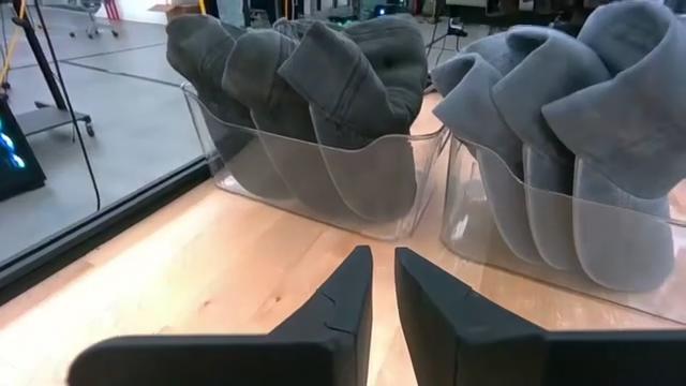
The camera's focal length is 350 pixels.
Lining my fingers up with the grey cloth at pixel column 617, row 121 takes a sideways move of fourteen centimetres to the right.
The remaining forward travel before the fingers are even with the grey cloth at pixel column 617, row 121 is ten centimetres.
